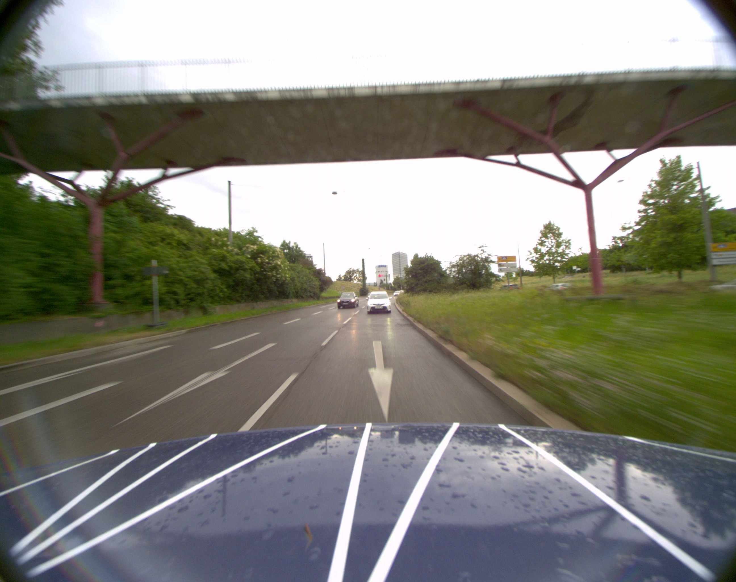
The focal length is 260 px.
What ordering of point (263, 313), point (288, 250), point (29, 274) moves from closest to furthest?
point (29, 274), point (263, 313), point (288, 250)

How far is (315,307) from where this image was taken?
29318 mm

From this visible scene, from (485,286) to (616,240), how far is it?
79260mm

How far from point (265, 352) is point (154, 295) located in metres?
8.95

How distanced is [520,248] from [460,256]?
2970 centimetres

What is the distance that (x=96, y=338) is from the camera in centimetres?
931

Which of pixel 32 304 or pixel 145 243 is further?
pixel 145 243

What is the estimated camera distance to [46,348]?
7.35m

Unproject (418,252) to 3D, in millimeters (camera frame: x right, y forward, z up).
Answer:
(12690, 66722, 10697)

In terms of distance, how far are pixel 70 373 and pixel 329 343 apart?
20.2ft

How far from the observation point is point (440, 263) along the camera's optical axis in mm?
27176

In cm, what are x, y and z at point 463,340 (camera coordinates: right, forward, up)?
(264, 723, -131)

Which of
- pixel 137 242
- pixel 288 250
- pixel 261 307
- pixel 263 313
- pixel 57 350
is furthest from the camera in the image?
pixel 288 250

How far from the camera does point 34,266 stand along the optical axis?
849cm

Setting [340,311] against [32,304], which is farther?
[340,311]

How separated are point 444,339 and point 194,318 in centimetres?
1422

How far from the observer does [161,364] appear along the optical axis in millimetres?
6626

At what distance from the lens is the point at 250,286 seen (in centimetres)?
2041

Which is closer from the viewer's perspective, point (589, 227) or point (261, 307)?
point (589, 227)

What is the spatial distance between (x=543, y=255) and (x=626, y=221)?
1937 centimetres

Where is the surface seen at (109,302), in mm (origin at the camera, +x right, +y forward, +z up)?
(-11058, 10992, -353)

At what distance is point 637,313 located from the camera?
7582 millimetres

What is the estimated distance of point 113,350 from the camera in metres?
8.01
